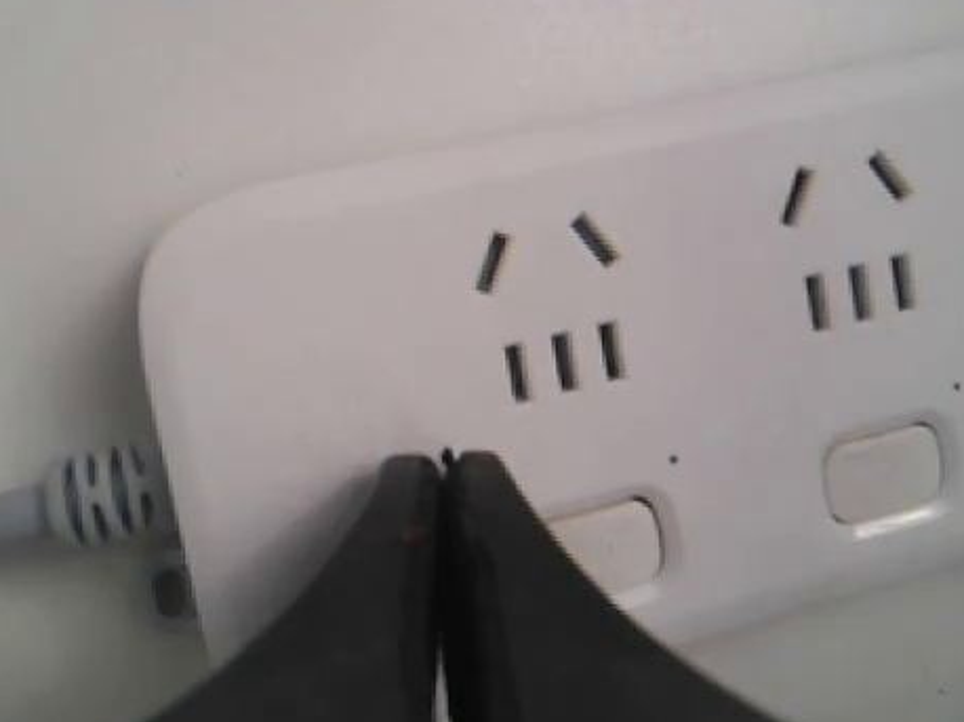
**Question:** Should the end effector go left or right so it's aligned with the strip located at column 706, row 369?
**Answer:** right

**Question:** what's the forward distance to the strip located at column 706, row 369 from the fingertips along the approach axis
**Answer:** 0.9 inches

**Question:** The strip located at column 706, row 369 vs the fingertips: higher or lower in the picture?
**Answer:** higher

